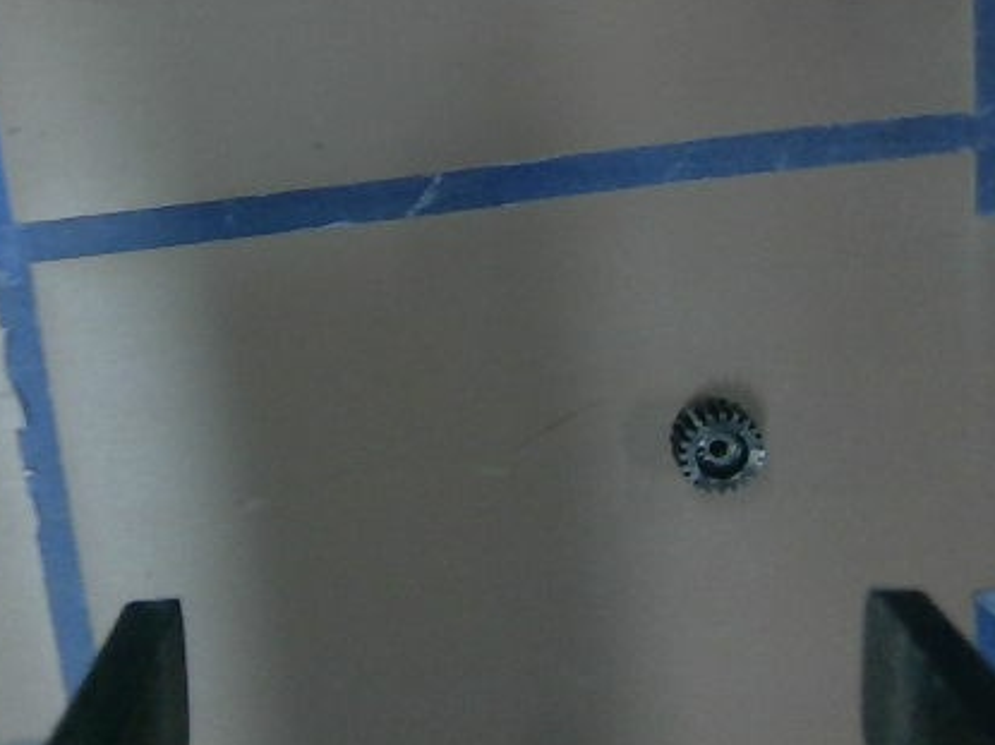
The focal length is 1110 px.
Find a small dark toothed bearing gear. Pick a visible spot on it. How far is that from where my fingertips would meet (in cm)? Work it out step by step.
Where the fingertips would meet: at (517, 618), depth ≈ 16.0 cm
Small dark toothed bearing gear: at (715, 437), depth ≈ 27.9 cm
Forward = object depth - fingertip depth = 27.9 - 16.0 = 11.9 cm
Right of the fingertips ≈ 5.9 cm
Down from the fingertips ≈ -0.3 cm
Total distance = sqrt(forward^2 + right^2 + down^2) = sqrt(11.9^2 + 5.9^2 + (-0.3)^2) = 13.3 cm
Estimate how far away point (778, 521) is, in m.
0.29
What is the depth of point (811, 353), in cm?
28.0
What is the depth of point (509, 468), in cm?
28.5
